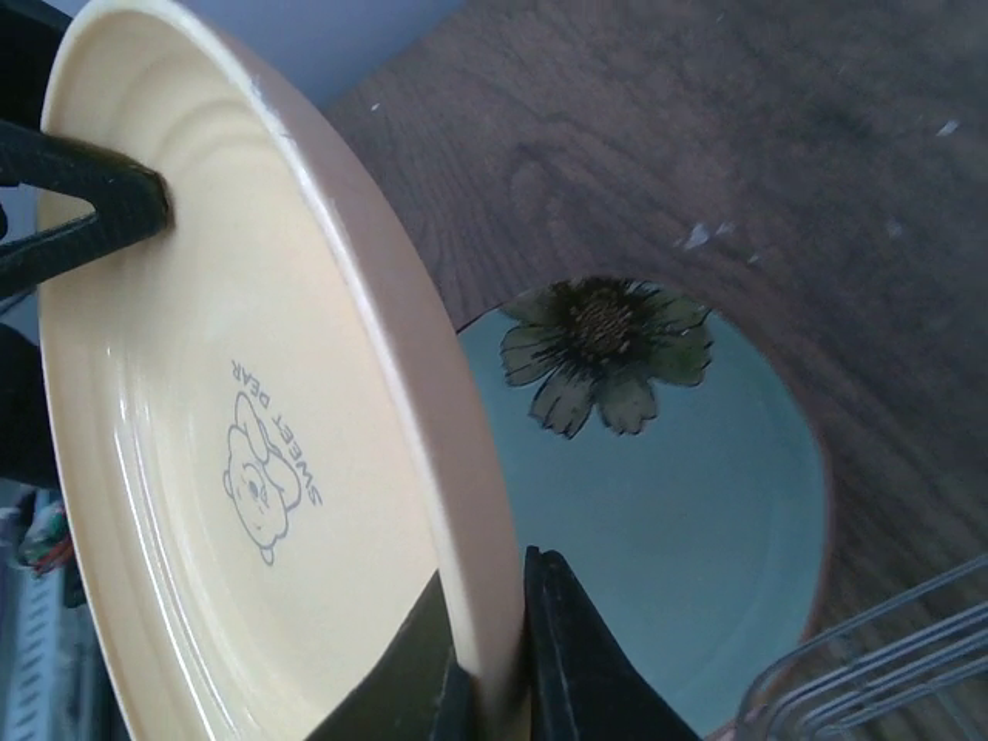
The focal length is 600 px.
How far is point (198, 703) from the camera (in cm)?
16.8
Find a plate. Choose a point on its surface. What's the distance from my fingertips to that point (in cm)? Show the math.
Where the fingertips would meet: at (501, 587), depth ≈ 9.5 cm
Plate: at (690, 524), depth ≈ 22.9 cm
Forward = object depth - fingertip depth = 22.9 - 9.5 = 13.4 cm
Right of the fingertips ≈ 7.5 cm
Down from the fingertips ≈ 2.4 cm
Straight-line distance = √(forward² + right² + down²) = √(13.4² + 7.5² + 2.4²) = 15.5 cm
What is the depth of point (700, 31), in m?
0.381
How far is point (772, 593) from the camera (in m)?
0.199
